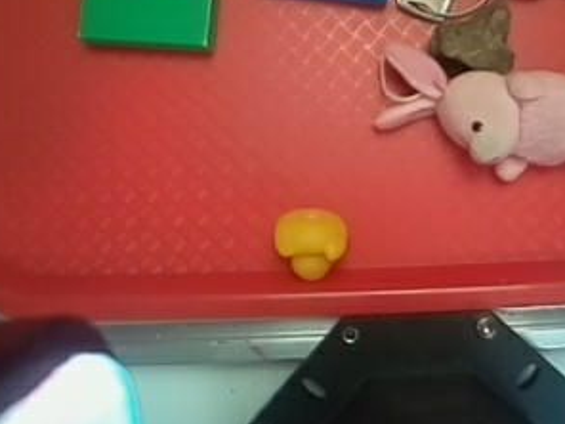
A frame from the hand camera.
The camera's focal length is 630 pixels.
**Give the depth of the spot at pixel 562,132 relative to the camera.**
about 26 centimetres

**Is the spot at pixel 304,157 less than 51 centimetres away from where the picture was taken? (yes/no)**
yes

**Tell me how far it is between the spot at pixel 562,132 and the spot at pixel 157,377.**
about 22 centimetres

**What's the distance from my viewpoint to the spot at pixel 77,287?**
about 30 centimetres

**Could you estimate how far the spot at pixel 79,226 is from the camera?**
about 31 centimetres

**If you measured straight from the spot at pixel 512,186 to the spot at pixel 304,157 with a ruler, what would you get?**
about 10 centimetres

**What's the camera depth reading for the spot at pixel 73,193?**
about 31 centimetres

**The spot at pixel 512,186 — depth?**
about 28 centimetres

